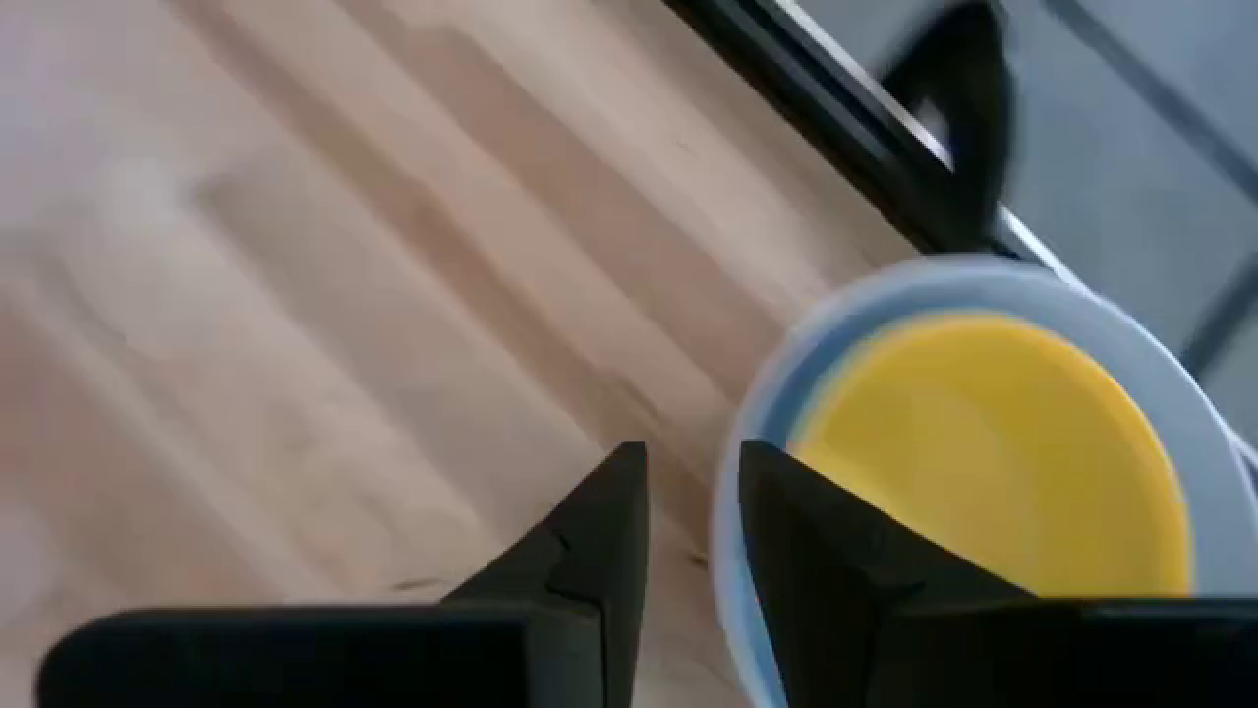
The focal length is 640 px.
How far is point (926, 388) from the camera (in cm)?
21.1
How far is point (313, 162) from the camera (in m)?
0.226
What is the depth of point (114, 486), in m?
0.197
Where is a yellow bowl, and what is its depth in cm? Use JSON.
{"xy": [975, 429], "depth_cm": 21.5}
